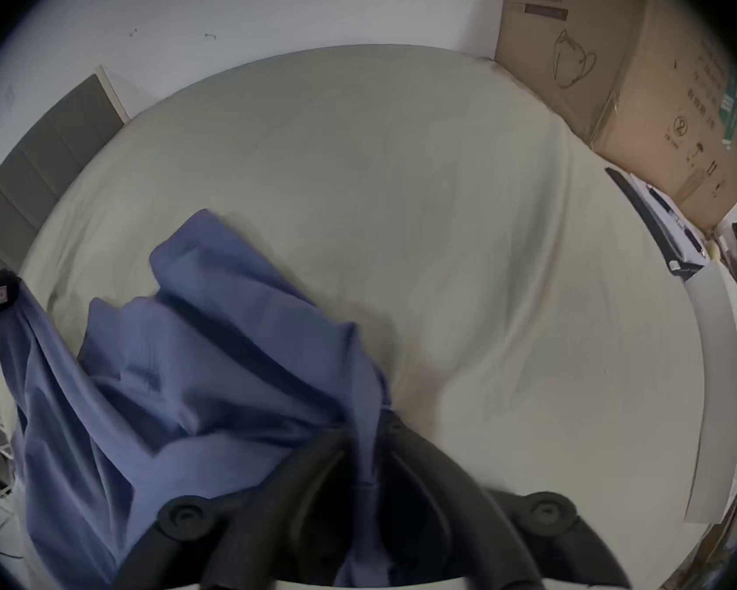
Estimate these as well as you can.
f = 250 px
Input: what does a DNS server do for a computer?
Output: turns domain names into IP addresses
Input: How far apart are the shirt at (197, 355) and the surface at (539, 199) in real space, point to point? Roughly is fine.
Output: 24cm
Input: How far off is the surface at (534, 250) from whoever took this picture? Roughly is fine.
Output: 13cm
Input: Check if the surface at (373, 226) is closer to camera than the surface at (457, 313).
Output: no
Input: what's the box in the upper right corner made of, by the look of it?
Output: brown cardboard
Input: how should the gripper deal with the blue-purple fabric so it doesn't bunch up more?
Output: pinch an edge, lift slowly
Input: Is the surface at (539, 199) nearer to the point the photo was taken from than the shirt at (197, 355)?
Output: no
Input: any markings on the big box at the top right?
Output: It has a line drawing that looks like a face mask, plus printed text and handling symbols.
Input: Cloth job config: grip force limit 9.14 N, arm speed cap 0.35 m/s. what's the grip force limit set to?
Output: 9.14 N
